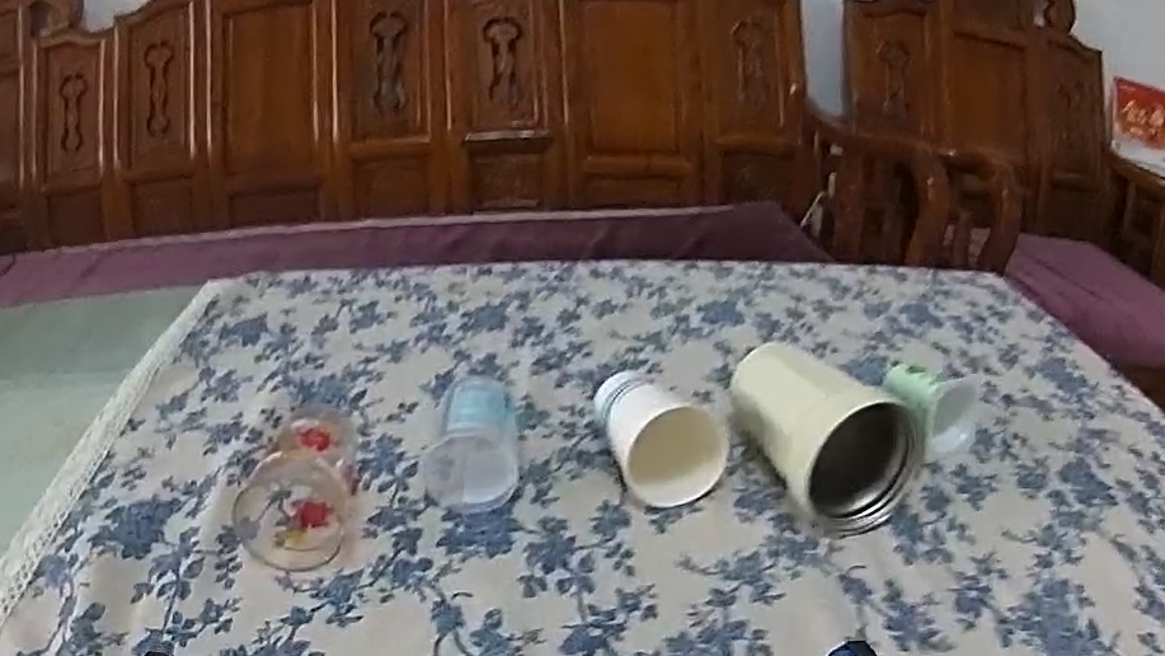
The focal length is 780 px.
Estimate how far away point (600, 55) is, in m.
1.368
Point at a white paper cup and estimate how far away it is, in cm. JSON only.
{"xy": [668, 446], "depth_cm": 47.7}
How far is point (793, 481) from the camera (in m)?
0.452
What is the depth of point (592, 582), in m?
0.435
